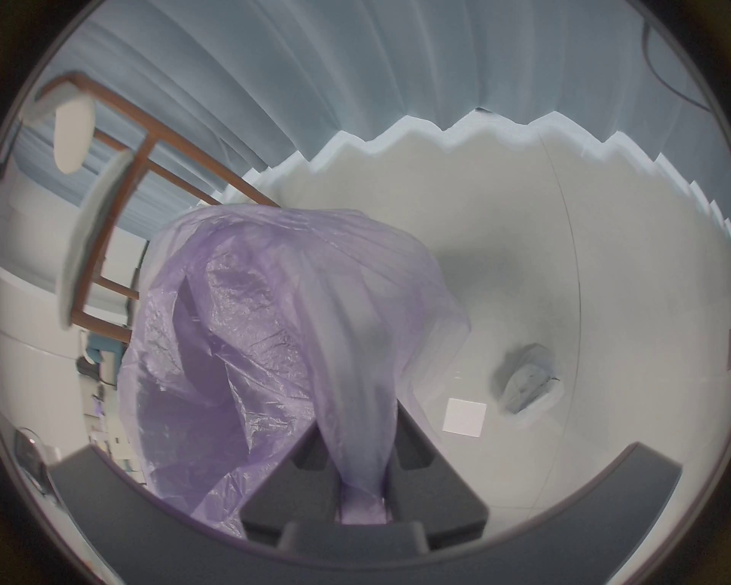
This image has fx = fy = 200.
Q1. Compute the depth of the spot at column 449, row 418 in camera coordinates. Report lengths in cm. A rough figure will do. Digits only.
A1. 25

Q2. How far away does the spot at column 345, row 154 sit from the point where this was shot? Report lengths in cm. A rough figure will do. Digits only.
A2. 50

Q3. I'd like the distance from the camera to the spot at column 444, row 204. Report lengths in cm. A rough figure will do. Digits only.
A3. 34

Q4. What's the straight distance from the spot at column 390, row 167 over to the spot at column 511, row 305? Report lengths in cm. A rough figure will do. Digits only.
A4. 39

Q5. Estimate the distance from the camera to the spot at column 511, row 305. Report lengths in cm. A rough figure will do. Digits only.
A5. 26

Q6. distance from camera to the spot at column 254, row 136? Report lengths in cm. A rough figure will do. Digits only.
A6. 46

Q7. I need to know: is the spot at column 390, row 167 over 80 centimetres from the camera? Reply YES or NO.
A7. NO

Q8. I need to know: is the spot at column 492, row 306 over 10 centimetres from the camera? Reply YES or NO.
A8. YES

